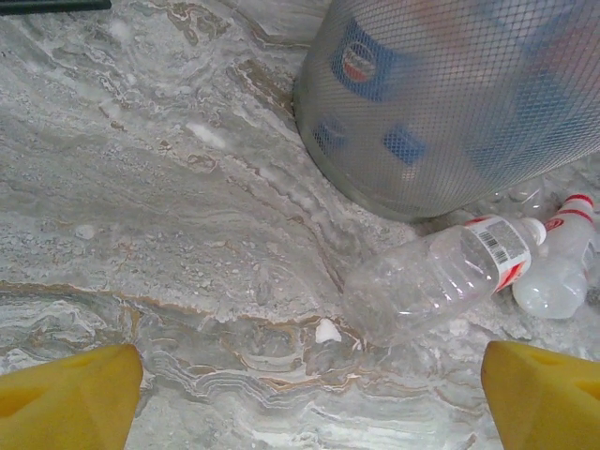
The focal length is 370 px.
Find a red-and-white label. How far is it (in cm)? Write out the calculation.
Pixel: (499, 236)
Edges: (487, 217), (516, 279)
Span in pixels = √((516 - 487)² + (279 - 217)²) = 68 px
Physical span ≈ 5.6 cm
Depth = focal length × physical span / span in pixels = 370 × 5.6 / 68 = 30.5 cm
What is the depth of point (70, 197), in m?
0.236
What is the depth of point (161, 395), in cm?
21.9
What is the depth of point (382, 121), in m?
0.253
